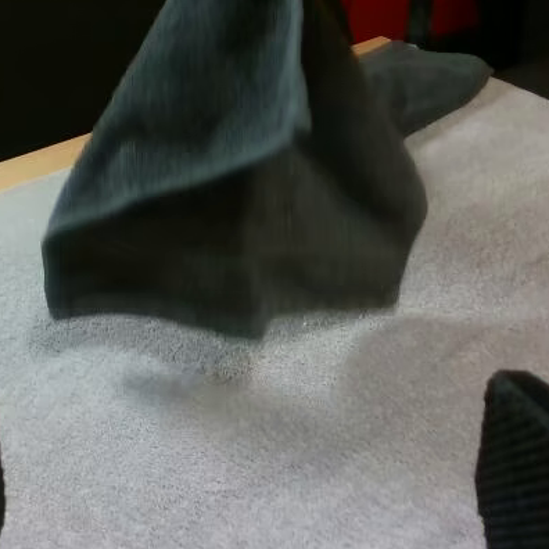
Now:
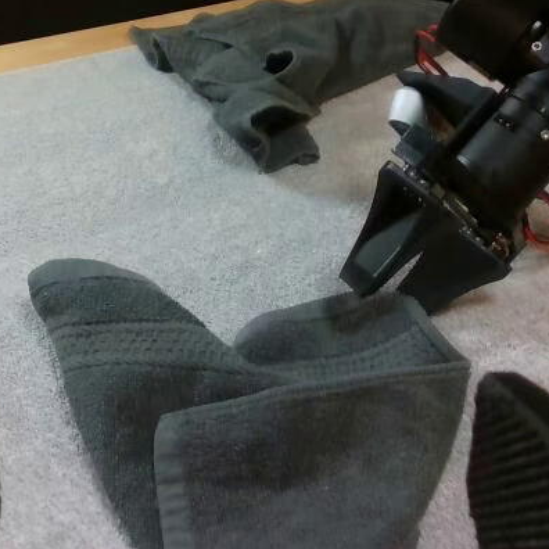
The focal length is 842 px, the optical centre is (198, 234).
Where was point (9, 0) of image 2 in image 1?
[41, 103]
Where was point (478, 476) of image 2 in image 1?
on the gripper
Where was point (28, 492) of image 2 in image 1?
out of view
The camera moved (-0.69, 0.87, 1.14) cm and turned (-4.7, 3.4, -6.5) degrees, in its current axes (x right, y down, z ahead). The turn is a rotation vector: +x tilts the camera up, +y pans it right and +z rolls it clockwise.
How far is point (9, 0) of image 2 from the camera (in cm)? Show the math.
Match in image 1: (41, 103)
Lens distortion: small
With the camera's turn undone = (41, 103) rotated by (4.7, -3.4, 6.5) degrees = (6, 9)
Disparity in y = 9 − 0 = 9 px, too small to triangulate
Depth by eye ≈ 116.6 cm
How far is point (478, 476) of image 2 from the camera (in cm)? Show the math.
Match in image 1: it moves with the camera, so can't triangulate
Depth by eye ≈ 10.0 cm
